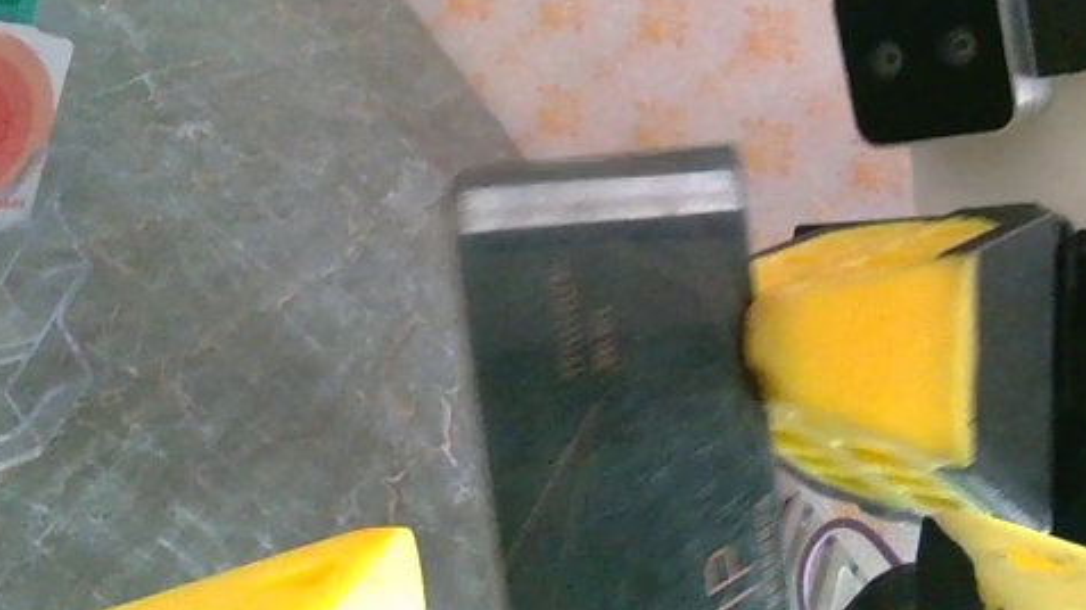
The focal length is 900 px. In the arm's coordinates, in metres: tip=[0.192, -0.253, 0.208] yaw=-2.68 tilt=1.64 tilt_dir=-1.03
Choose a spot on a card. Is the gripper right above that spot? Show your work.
Card: at (609, 435)
Where the gripper would land: below the image
Offset right in the image ≈ -0.005 m
Offset up in the image ≈ 0.025 m
Image right, in the arm's axes = (cos(yaw), sin(yaw)) = (cos(-2.68), sin(-2.68)) = (-0.895, -0.445)
Image up, in the arm's axes = (-sin(yaw), cos(yaw)) = (0.445, -0.895)
Move = offset right × image right + offset up × image up = -0.005 × (-0.895, -0.445) + 0.025 × (0.445, -0.895) = (0.016, -0.020) m
Target = tip + move = (0.192, -0.253) + (0.016, -0.020) = (0.208, -0.273) m
Length of the move = √(0.016² + (-0.020)²) = 0.026 m
Lined up (within 0.02 m)? 0.026 ≥ 0.02, so no
